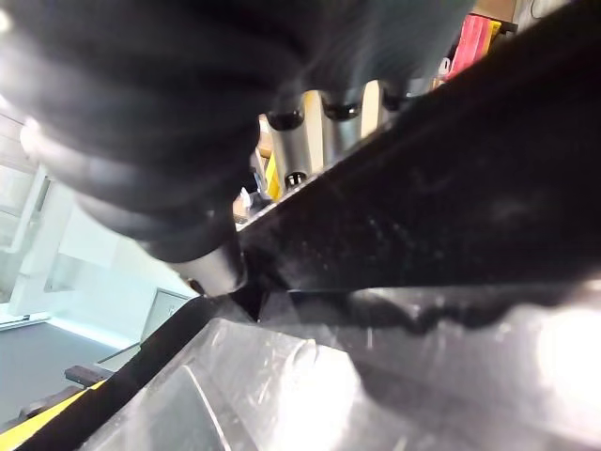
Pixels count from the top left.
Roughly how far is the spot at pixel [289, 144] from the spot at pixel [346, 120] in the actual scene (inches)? 1.1 in
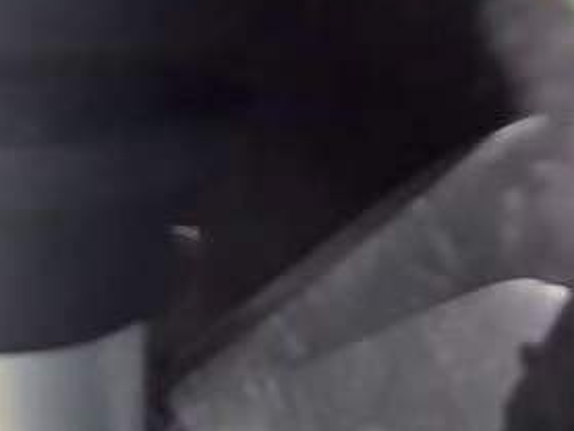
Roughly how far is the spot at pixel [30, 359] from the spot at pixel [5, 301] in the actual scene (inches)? 0.3 in
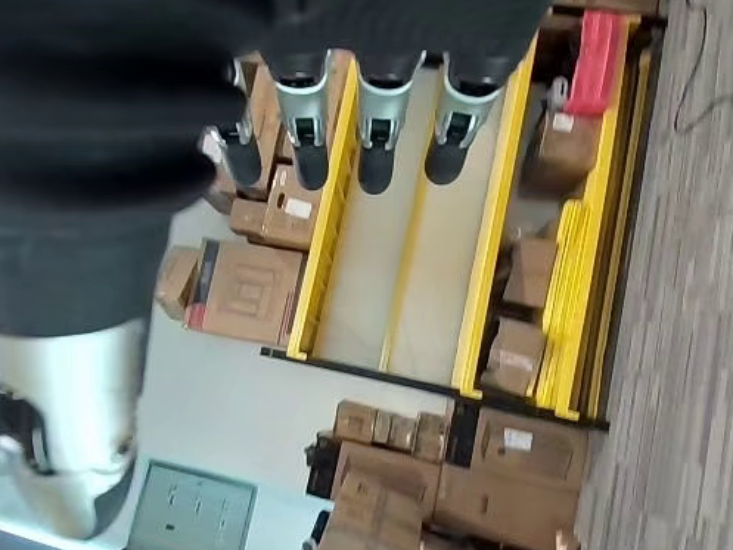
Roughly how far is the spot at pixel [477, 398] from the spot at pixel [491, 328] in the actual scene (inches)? 12.5 in
